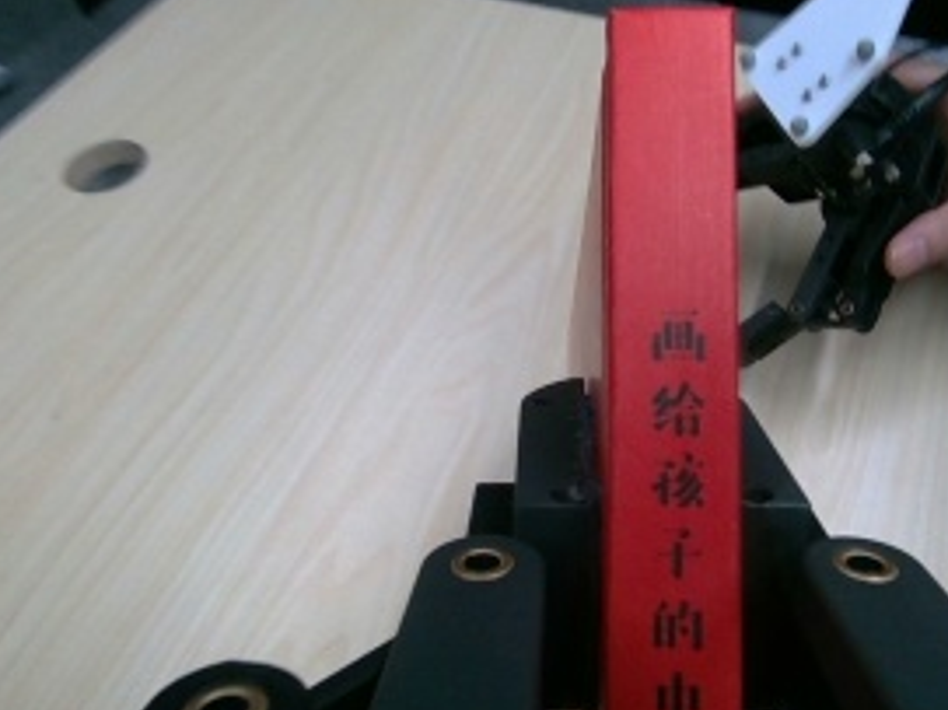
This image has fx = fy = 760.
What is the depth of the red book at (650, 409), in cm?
7.2
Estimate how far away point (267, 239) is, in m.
0.429
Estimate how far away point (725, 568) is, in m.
0.070
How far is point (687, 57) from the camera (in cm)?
7.6
